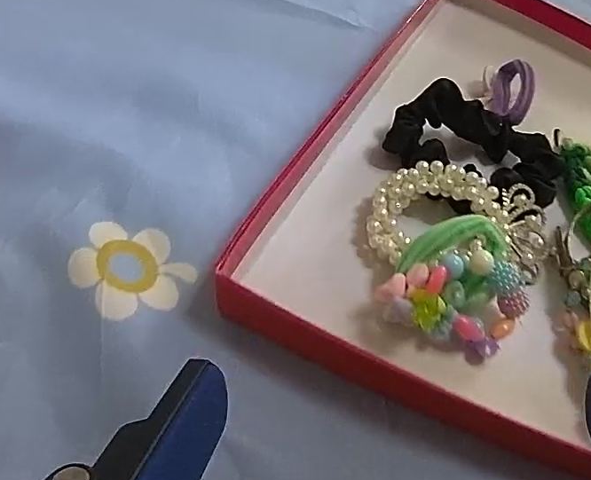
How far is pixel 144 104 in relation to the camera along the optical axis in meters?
0.260

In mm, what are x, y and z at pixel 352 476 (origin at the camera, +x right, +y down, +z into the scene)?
(17, 80, 174)

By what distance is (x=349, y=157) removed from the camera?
0.832 ft

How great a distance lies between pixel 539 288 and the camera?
22.5cm

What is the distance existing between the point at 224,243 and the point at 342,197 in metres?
0.057

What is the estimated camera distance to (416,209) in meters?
0.241

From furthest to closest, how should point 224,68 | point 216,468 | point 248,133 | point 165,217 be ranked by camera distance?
point 224,68 > point 248,133 > point 165,217 > point 216,468

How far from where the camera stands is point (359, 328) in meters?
0.207

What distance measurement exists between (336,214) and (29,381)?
14.3 centimetres

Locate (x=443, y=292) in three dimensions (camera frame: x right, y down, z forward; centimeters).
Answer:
(5.4, 2.0, 19.7)

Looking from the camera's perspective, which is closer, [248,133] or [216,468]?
[216,468]

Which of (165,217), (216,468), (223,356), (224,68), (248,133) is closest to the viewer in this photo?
(216,468)

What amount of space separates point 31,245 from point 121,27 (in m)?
0.149

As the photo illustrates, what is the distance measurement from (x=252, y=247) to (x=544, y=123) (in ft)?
0.618

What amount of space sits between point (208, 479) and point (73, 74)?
21.2 cm

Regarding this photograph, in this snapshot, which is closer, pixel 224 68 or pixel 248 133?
pixel 248 133

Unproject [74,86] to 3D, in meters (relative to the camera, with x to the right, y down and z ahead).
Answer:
(-0.118, -0.077, 0.262)

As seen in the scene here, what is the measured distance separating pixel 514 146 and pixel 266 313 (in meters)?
0.152

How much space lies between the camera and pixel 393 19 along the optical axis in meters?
0.320

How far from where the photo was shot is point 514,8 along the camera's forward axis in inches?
13.06

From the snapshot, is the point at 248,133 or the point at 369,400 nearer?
the point at 369,400

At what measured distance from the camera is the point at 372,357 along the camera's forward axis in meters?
0.172

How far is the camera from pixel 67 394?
0.179 meters
